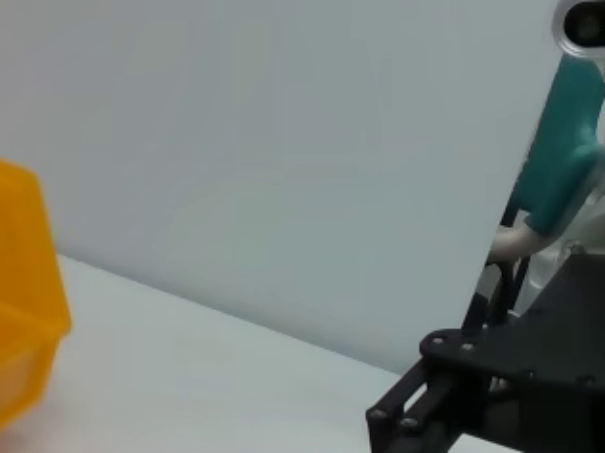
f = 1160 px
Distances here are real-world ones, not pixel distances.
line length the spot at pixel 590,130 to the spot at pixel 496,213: 38.4 inches
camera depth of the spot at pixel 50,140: 32.6 inches
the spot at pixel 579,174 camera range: 63.6 inches
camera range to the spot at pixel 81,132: 32.5 inches
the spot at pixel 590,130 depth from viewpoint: 67.7 inches
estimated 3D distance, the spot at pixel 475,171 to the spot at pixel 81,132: 10.9 inches
